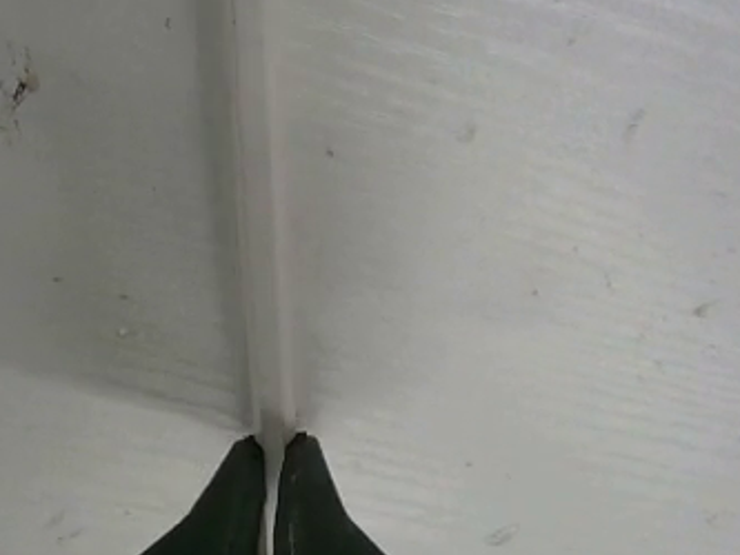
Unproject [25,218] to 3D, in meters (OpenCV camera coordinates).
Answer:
(-0.051, -0.009, 0.128)

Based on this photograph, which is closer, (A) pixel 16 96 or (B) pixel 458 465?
(A) pixel 16 96

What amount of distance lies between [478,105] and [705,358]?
0.067 m

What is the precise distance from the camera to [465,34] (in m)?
0.121

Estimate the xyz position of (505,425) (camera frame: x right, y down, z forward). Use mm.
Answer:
(25, 28, 163)

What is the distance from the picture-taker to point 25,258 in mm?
132

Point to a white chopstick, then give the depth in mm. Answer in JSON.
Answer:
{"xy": [256, 138], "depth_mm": 126}

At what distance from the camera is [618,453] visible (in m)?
0.171

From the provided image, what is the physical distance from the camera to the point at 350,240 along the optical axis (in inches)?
5.40

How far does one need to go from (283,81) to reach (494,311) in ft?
0.174

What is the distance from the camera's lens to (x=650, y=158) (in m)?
0.135

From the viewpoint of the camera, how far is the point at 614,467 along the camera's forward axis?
17.3 cm

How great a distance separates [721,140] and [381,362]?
6.3 centimetres

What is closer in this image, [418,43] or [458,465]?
[418,43]

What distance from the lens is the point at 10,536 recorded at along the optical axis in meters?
0.166

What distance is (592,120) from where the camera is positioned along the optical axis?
0.130 m

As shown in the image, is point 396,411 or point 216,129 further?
point 396,411

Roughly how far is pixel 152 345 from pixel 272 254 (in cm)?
2.7
